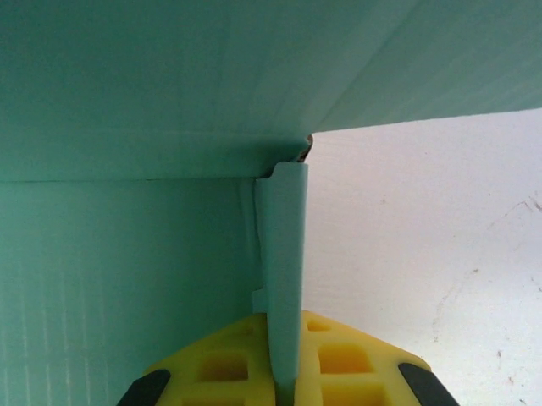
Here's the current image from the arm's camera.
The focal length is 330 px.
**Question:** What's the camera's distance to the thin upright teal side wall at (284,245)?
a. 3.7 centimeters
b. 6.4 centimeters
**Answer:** b. 6.4 centimeters

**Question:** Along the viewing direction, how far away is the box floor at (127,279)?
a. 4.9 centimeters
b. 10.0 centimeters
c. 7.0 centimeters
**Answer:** b. 10.0 centimeters

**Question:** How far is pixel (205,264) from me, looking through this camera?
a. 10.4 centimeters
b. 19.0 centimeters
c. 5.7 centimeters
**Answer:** a. 10.4 centimeters

